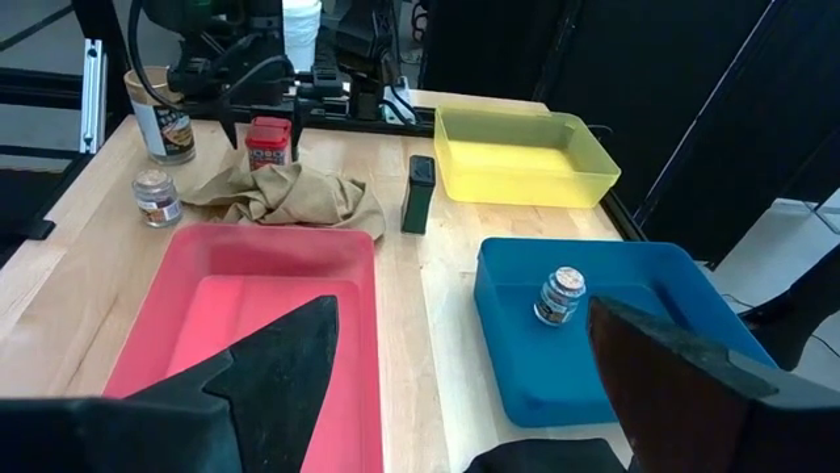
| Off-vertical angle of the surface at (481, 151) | 86 deg |
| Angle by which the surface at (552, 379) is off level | 1 deg |
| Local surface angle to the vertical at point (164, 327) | 5 deg |
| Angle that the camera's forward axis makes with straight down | 48 deg |
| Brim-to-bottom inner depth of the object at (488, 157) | 64 millimetres |
